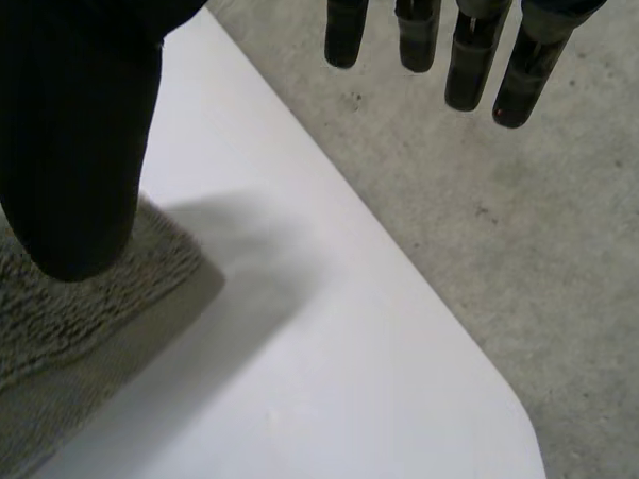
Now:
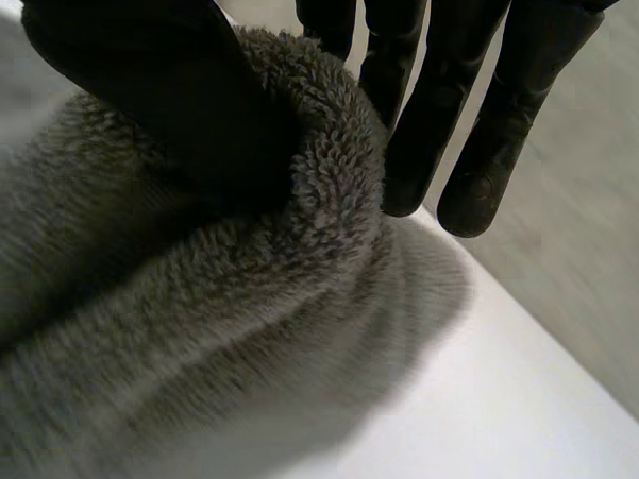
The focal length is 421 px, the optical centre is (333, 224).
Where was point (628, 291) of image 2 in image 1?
[449, 165]
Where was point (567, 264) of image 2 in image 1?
[393, 134]
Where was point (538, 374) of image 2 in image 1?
[328, 237]
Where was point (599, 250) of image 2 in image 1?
[426, 118]
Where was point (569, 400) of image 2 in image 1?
[360, 268]
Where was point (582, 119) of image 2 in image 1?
out of view
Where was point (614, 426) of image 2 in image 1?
[408, 298]
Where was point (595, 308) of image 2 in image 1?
[416, 183]
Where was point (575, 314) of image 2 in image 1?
[396, 190]
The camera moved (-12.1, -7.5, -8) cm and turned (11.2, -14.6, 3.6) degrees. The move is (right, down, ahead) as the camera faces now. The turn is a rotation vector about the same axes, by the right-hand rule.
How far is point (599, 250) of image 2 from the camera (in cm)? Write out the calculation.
Match in image 1: (426, 118)
Lens distortion: small
With the camera's turn undone = (426, 118) rotated by (-11.2, 14.6, -3.6) degrees = (538, 188)
Disparity in y = 188 - 250 = -62 px
Pixels from centre = 188 - 224 = -36 px
Depth = (focal length * move down - pixels from centre * move ahead) / disparity = (421 * (-7.5) - (-36) * (-8)) / (-62) = (-3157.5 - 288) / (-62) = -3445.5 / (-62) = 55.6 cm
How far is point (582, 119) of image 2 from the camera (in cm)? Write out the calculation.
Match in image 1: out of view, so can't triangulate
Estimated depth ≈ 54.8 cm
